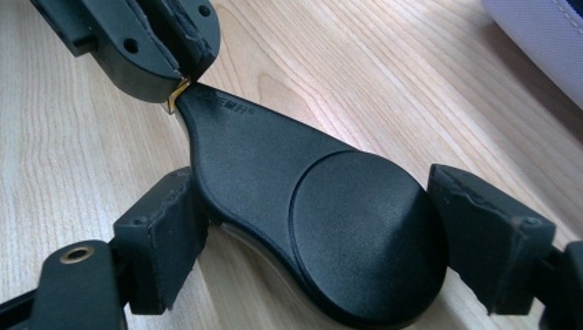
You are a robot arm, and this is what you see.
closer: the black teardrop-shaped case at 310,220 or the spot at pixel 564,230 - The black teardrop-shaped case at 310,220.
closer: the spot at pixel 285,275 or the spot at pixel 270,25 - The spot at pixel 285,275.
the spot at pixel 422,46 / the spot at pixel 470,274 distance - 11.8 centimetres.
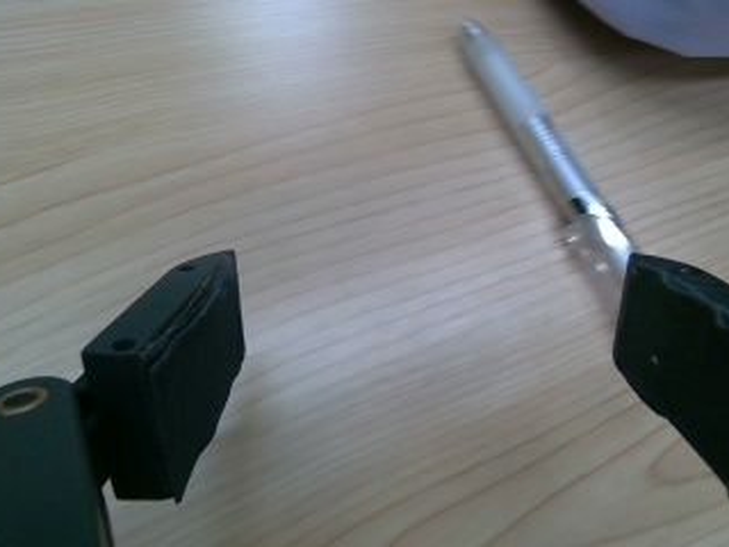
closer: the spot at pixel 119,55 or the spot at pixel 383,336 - The spot at pixel 383,336.
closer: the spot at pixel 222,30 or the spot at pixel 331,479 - The spot at pixel 331,479.
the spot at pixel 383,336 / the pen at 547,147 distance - 8.0 centimetres.
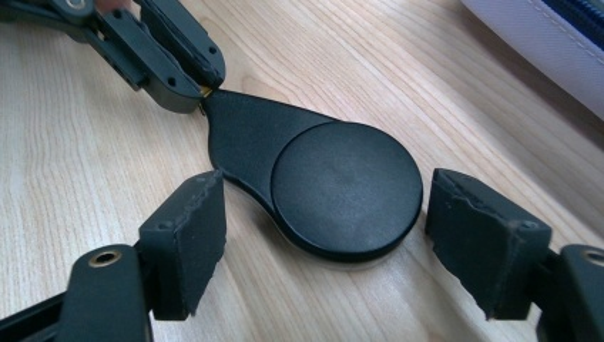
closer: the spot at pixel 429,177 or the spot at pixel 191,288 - The spot at pixel 191,288.
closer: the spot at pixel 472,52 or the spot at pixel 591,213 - The spot at pixel 591,213.
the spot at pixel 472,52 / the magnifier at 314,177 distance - 10.9 centimetres.
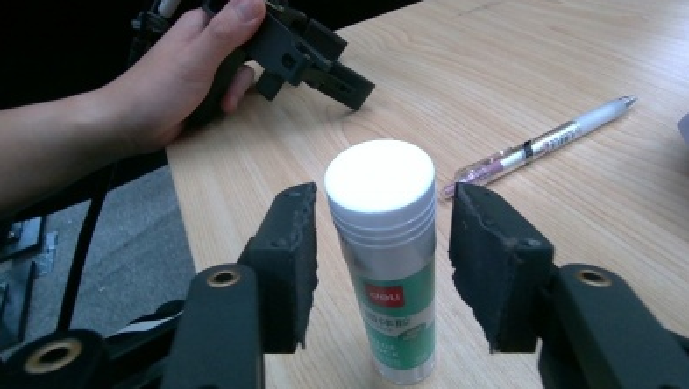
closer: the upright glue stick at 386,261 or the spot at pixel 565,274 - The spot at pixel 565,274.
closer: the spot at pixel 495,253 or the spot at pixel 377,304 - The spot at pixel 495,253.
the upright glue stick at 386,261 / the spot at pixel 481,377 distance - 8.1 centimetres.
